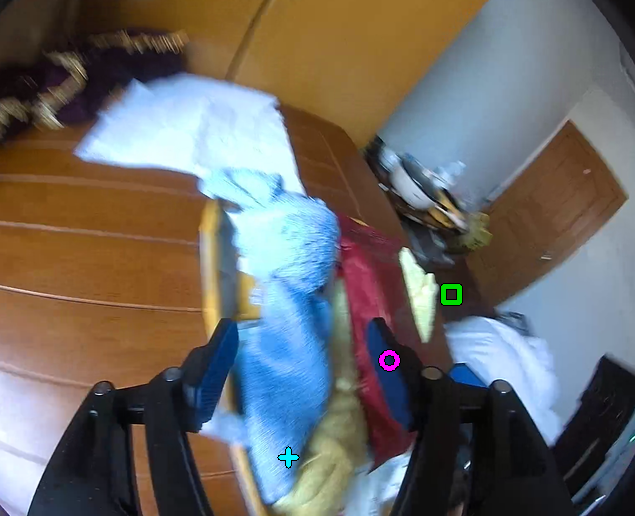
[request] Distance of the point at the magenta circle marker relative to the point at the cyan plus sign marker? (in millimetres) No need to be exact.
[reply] roughly 73 millimeters
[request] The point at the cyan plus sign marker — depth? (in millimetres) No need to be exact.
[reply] Estimated at 99 millimeters.
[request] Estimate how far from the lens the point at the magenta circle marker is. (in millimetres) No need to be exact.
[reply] Maybe 89 millimeters.
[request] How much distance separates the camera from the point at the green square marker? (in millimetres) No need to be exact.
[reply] That's 1938 millimeters.
